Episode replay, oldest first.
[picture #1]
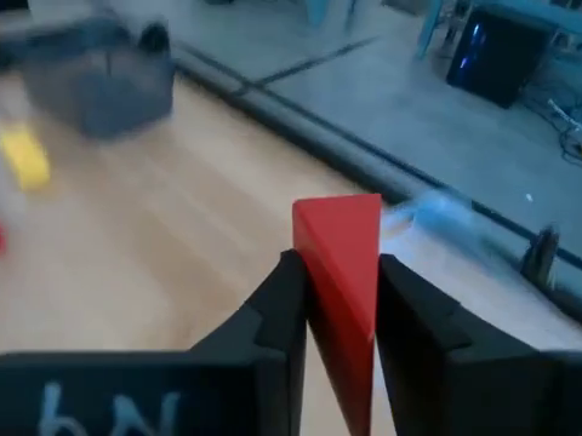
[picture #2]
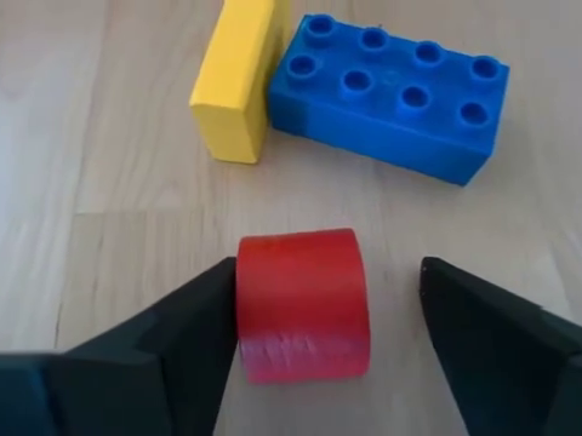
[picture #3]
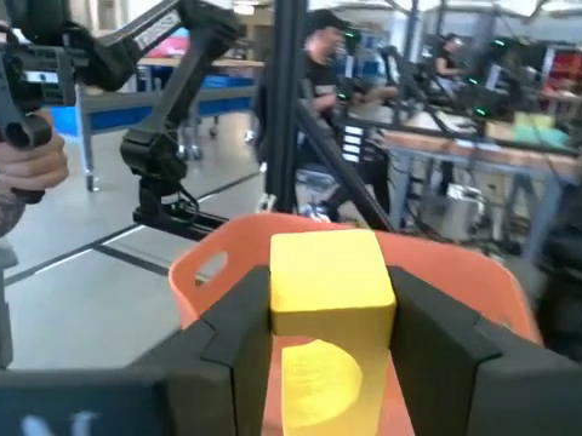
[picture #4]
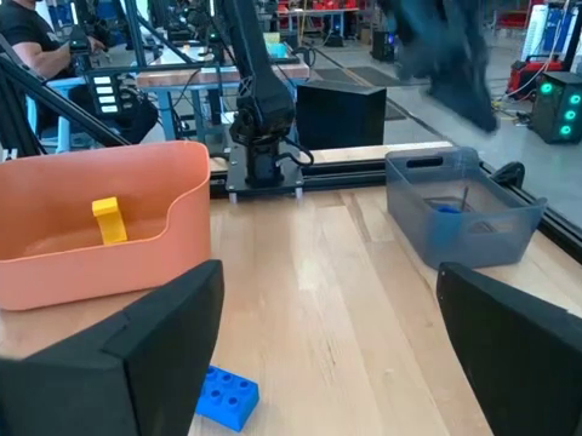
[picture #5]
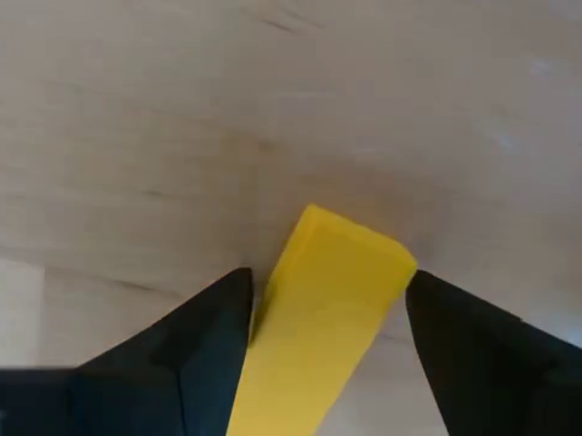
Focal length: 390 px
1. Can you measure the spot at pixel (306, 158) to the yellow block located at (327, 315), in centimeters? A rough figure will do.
4 cm
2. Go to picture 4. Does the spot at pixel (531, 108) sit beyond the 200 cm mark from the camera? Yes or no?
yes
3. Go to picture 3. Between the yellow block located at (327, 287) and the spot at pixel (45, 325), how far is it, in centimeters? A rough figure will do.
211 cm
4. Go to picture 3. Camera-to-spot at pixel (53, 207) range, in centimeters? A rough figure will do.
291 cm
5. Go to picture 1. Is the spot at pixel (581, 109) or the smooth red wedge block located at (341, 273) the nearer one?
the smooth red wedge block located at (341, 273)
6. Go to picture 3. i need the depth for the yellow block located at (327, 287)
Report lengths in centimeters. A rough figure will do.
10 cm
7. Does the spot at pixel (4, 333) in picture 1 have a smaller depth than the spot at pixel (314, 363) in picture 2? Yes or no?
no
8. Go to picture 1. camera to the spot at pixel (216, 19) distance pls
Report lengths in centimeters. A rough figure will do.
293 cm
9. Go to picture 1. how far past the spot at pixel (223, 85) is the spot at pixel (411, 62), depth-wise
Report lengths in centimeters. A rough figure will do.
231 cm
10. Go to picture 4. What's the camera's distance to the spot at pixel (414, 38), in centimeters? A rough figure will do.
33 cm
